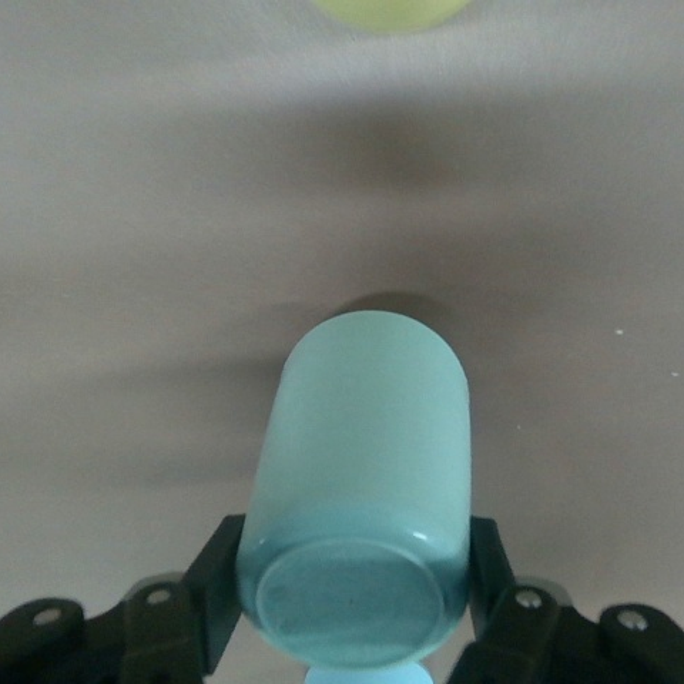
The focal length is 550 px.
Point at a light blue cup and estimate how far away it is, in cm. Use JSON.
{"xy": [354, 552], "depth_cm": 12.1}
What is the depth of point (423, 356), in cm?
17.8
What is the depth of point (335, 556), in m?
0.122
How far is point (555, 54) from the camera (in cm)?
17.4
